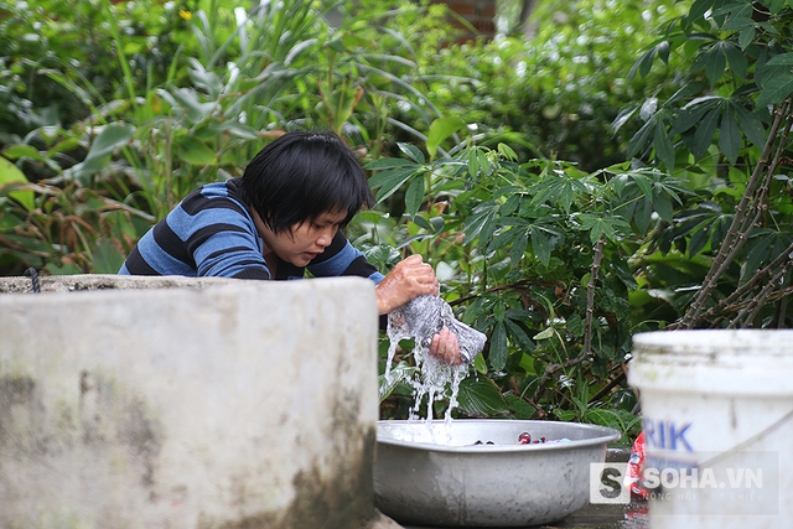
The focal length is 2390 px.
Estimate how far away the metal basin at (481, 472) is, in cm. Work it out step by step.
Edge pixels: (376, 439), (619, 439)
Real size ≈ 37.4 cm
Apparent size = 619 - 376 = 243 px
Distance from the camera = focal length × real size / apparent size = 2390 × 37.4 / 243 = 367.8 cm
